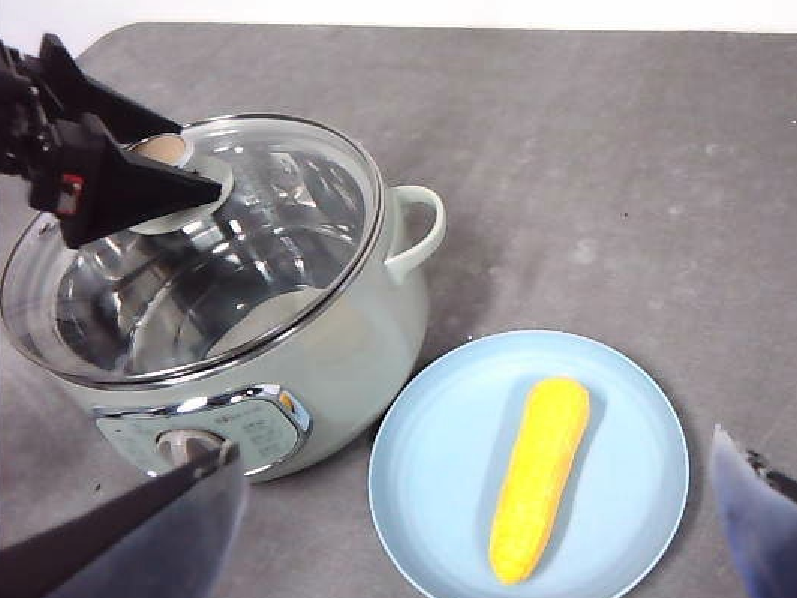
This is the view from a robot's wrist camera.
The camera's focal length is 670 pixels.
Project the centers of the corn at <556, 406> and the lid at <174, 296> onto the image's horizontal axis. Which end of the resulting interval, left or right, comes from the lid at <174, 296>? left
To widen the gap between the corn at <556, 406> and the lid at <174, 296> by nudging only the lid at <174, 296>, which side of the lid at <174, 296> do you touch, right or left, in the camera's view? right
